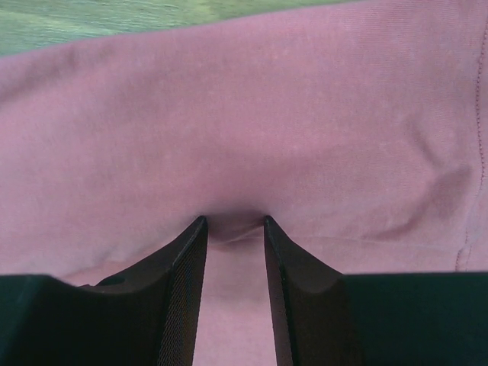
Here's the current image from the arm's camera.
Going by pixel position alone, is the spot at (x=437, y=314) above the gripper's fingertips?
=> no
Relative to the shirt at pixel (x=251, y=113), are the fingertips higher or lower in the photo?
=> lower
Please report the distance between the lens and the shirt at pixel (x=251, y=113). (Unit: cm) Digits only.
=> 14.5
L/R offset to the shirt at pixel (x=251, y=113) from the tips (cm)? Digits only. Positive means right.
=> 0.9
